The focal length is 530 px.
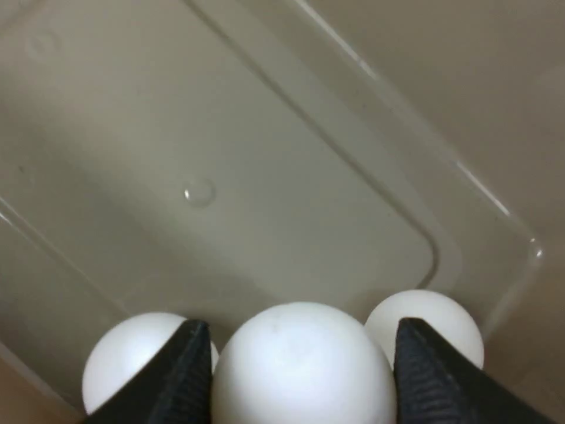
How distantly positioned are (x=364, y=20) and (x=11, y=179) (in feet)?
0.463

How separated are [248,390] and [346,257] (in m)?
0.104

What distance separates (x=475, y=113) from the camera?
0.680 ft

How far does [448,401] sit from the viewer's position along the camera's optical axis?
0.274ft

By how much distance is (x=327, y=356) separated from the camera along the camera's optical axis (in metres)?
0.103

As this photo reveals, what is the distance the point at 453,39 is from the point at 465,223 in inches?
2.80

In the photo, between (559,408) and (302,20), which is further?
(302,20)

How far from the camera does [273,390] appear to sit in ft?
0.330

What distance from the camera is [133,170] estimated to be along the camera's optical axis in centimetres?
18.6

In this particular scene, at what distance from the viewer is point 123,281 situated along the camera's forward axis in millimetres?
180

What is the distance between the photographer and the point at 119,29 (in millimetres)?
192

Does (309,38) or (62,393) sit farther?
(309,38)

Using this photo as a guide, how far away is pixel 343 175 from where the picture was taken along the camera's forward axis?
0.205m

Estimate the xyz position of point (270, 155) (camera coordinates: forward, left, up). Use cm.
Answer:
(19.9, 0.4, 2.1)

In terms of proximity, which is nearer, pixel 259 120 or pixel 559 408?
pixel 559 408

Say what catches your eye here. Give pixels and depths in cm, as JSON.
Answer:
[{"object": "table tennis ball", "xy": [302, 365], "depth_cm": 10.2}]

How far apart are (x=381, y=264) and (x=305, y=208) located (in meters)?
0.036

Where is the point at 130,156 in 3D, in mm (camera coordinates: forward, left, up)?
(186, 53, 19)
